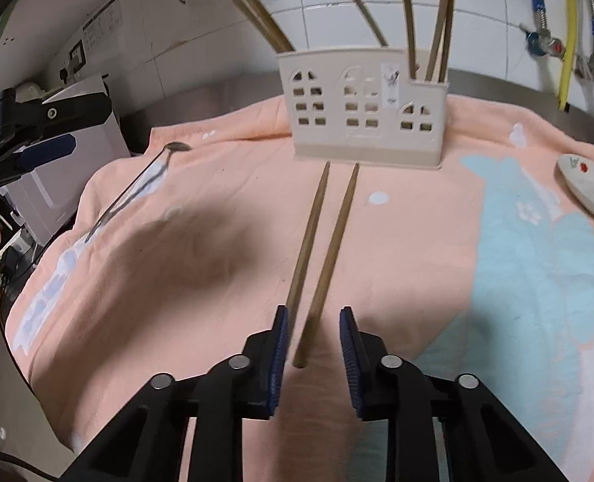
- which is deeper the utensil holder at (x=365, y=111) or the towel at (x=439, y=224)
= utensil holder
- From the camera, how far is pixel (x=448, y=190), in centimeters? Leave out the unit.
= 23.7
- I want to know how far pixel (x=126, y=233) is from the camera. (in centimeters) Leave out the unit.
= 27.5
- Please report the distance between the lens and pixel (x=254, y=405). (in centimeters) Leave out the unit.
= 6.2
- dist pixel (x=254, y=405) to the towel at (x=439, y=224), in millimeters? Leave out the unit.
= 206
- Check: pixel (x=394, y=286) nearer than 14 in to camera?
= Yep.
